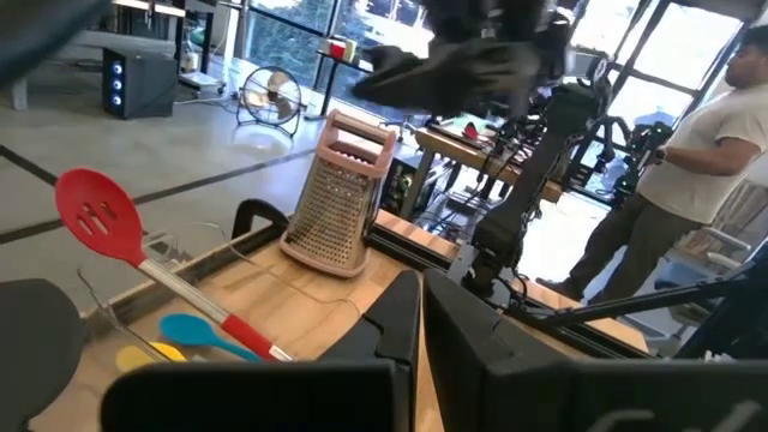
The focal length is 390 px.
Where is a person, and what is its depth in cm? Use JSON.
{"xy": [708, 144], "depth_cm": 158.9}
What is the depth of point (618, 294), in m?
1.926
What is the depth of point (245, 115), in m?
3.891
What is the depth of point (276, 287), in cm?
59.3
